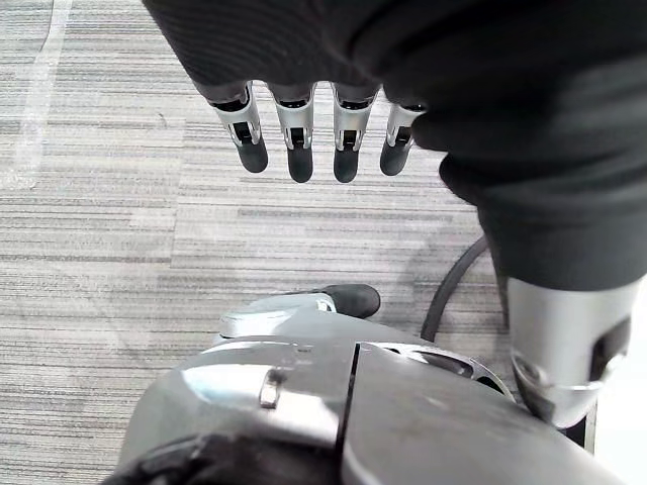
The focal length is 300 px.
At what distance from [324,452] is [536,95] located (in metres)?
0.08

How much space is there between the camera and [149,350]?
53.1 centimetres

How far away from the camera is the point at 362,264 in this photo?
1.829 ft

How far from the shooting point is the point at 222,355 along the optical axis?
0.367 ft

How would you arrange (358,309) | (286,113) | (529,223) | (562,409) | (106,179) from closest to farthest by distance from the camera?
(529,223) → (562,409) → (286,113) → (358,309) → (106,179)

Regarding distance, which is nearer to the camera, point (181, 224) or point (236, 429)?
point (236, 429)

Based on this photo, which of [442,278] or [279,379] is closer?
[279,379]

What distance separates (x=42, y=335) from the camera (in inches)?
21.08

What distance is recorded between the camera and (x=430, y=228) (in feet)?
1.87

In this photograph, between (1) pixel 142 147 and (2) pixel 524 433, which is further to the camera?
(1) pixel 142 147

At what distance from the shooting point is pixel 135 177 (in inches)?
23.05

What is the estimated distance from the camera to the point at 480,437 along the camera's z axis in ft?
0.23

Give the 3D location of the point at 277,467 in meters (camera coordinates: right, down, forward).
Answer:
(-0.012, 0.048, 0.069)

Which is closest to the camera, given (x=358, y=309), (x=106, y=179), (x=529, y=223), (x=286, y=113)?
(x=529, y=223)

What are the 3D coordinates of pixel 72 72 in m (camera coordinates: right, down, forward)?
(-0.537, -0.372, 0.628)

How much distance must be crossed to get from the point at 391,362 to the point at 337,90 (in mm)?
116

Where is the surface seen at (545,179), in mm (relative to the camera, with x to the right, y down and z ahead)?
(37, -13, 54)

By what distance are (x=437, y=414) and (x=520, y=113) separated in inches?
2.67

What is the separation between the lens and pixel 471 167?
0.06 m

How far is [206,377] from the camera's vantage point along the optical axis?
0.10 m

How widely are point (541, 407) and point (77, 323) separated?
686 mm

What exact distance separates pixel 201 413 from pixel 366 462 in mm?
52

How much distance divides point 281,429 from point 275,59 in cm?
9.6
